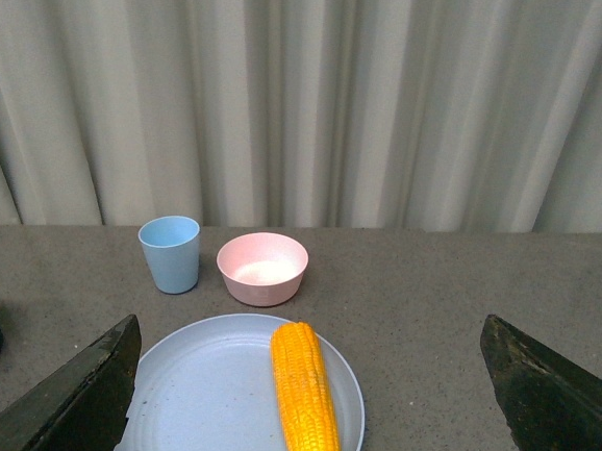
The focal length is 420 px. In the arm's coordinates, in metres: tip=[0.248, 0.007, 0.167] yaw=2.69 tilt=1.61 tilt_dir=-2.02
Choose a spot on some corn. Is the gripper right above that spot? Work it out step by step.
Corn: at (300, 373)
Going straight down, the gripper lands: below the picture
Offset right in the picture ~ 0.014 m
Offset up in the picture ~ 0.189 m
Picture right, in the arm's axes = (cos(yaw), sin(yaw)) = (cos(2.69), sin(2.69)) = (-0.900, 0.436)
Picture up, in the arm's axes = (-sin(yaw), cos(yaw)) = (-0.436, -0.900)
Move = offset right * picture right + offset up * picture up = 0.014 * (-0.900, 0.436) + 0.189 * (-0.436, -0.900) = (-0.095, -0.164) m
New position = tip + move = (0.248, 0.007) + (-0.095, -0.164) = (0.153, -0.157) m
Length of the move = sqrt((-0.095)**2 + (-0.164)**2) = 0.190 m
Lined up (within 0.02 m)? 0.190 >= 0.02, so no
